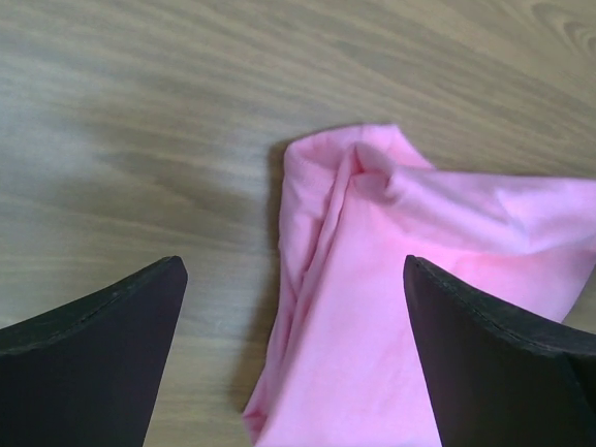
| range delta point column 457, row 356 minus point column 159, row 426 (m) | -0.133 |
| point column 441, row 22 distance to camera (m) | 0.248 |
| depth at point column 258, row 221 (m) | 0.229 |
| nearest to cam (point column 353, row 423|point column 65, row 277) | point column 65, row 277 |
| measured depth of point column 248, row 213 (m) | 0.226 |
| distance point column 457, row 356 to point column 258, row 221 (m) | 0.148 |
